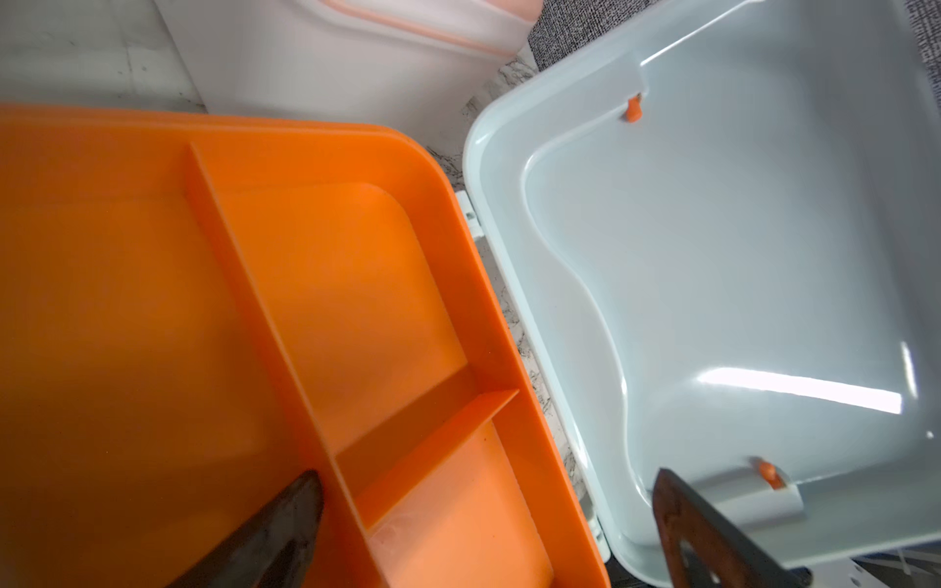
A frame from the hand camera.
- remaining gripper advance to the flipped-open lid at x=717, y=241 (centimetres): 9
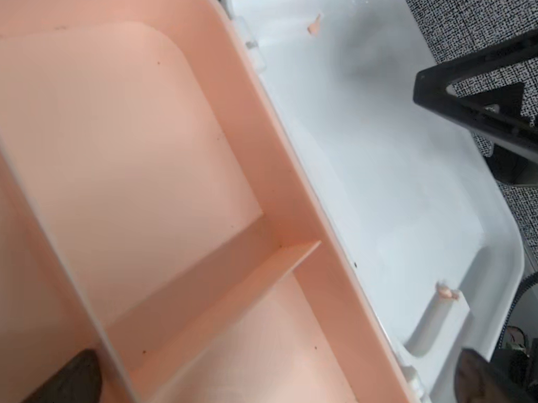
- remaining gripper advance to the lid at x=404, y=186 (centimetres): 12
